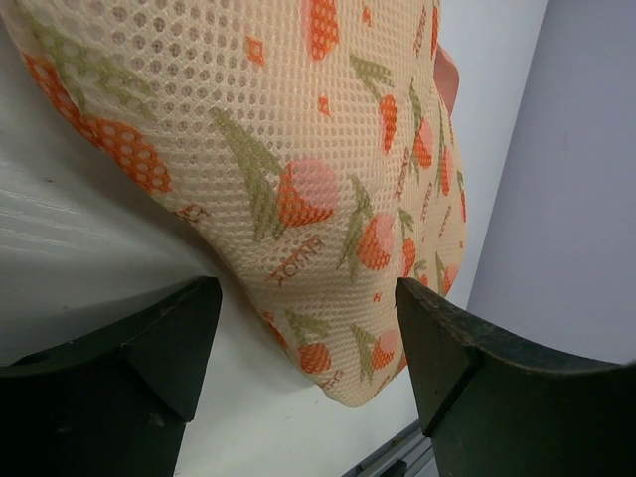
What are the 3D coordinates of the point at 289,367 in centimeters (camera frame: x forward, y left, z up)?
(21.2, 1.7, -6.7)

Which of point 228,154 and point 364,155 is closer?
point 228,154

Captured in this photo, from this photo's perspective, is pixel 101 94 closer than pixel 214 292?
Yes

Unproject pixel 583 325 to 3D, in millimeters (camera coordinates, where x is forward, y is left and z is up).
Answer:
(565, -386, -119)

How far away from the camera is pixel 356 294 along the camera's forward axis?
0.161 m

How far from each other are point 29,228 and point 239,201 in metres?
0.052

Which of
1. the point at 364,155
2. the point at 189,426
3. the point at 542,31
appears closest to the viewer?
the point at 364,155

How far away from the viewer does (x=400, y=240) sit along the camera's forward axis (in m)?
0.177

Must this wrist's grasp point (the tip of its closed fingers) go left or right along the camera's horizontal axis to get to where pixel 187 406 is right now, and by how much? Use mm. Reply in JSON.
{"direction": "left", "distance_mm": 36}

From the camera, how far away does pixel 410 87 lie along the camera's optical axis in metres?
0.157

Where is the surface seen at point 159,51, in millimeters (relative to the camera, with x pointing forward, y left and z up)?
(73, 31, 36)

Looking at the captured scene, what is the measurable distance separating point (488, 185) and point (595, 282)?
22.3cm

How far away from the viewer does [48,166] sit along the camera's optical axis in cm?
9.5

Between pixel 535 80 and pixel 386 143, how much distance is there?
65.9 centimetres

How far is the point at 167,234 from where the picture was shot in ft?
0.421

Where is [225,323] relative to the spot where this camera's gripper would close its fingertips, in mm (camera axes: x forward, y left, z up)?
(11, 34, -17)

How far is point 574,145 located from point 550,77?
13.0 cm

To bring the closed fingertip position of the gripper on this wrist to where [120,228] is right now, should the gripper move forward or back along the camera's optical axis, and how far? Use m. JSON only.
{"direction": "back", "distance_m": 0.035}

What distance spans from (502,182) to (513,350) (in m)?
0.647

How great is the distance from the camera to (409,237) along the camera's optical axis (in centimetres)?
18.7

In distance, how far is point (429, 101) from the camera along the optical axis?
0.621 feet

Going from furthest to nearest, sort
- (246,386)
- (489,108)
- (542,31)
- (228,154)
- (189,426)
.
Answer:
(542,31) → (489,108) → (246,386) → (189,426) → (228,154)

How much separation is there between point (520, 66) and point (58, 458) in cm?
65.4

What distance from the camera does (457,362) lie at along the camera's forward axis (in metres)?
0.087

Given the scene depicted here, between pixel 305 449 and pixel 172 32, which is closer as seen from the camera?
pixel 172 32

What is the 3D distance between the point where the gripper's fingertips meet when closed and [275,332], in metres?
0.026

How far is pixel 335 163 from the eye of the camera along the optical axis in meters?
0.120
